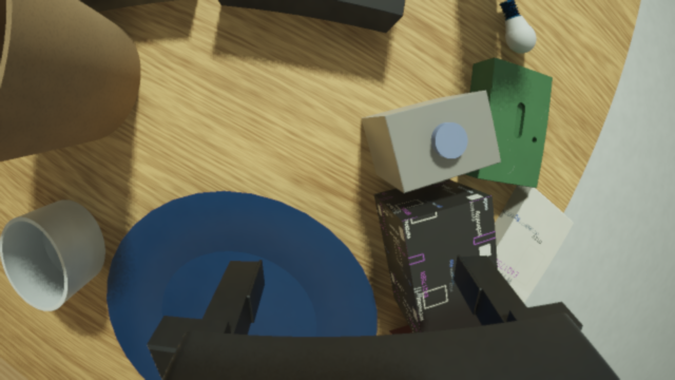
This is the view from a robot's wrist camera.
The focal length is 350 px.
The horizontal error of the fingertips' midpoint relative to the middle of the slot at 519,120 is 0.166 metres.
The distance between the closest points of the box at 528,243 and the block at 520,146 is 0.005 metres.
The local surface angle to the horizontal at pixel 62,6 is 88 degrees.
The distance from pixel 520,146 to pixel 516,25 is 0.107 metres.
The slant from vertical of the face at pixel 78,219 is 0 degrees.
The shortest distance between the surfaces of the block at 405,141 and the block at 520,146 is 0.009 metres.
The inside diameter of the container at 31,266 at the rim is 0.077 metres.
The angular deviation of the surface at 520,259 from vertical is 90 degrees.
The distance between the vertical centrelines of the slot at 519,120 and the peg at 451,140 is 0.087 metres.
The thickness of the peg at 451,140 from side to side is 0.022 metres.
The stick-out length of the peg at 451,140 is 0.007 metres.
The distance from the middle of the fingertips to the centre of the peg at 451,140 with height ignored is 0.085 metres.
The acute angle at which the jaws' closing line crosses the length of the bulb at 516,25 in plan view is 69 degrees.
